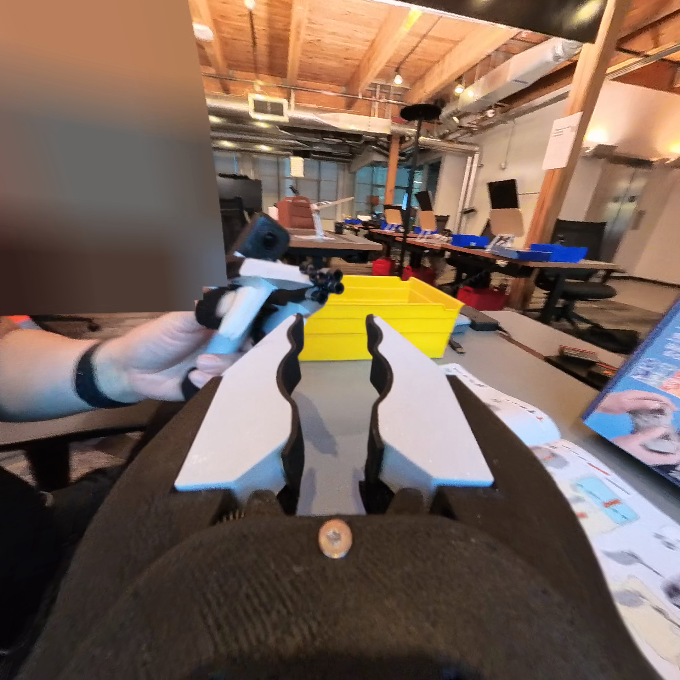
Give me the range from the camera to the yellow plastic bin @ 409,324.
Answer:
1.5 feet
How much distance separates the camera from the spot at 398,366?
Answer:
0.3 feet
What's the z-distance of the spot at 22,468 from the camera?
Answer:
3.3 feet
